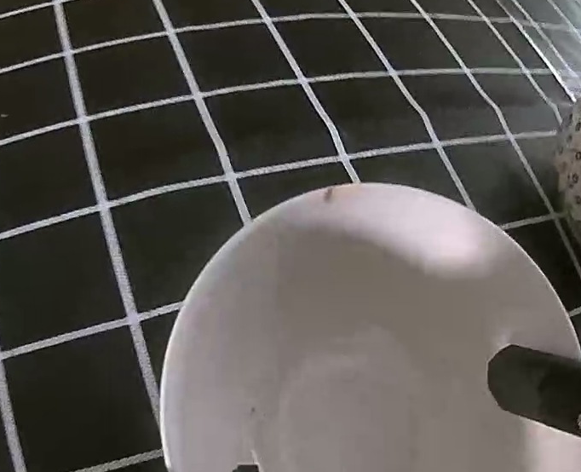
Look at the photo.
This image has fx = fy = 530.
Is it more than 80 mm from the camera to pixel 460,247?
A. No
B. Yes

B

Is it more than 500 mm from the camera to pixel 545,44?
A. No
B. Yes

A

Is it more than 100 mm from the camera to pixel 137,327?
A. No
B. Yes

B

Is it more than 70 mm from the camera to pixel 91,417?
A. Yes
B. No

A

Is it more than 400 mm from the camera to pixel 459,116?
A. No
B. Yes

A

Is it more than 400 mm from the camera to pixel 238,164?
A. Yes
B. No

B

